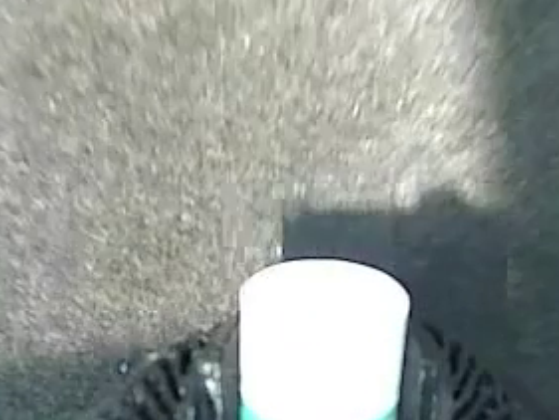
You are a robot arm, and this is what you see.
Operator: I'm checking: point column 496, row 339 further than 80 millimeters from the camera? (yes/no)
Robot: Yes
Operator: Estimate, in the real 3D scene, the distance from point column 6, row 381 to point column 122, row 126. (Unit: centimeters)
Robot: Straight line: 5.3 centimeters.
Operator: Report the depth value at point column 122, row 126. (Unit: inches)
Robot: Somewhere near 6.1 inches.
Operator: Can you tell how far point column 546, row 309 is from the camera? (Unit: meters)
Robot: Around 0.154 meters.
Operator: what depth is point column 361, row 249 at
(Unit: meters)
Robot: I'd estimate 0.155 meters.
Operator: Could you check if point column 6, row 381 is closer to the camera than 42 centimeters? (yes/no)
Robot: Yes
